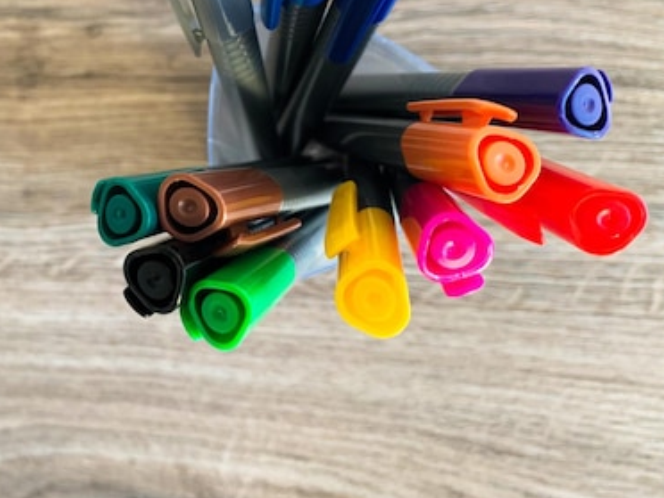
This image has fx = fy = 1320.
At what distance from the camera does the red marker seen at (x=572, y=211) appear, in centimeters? It's about 27.5 centimeters away.
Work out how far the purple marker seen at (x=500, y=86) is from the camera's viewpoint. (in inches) About 11.7 inches from the camera.
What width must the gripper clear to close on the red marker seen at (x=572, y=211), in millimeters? Just about 15 millimeters.
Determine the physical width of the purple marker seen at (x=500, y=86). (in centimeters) It measures about 1.3 centimeters.
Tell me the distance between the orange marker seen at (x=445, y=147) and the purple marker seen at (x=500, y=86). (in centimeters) Close to 3.0 centimeters.
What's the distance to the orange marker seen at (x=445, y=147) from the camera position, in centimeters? 27.6 centimeters, roughly.
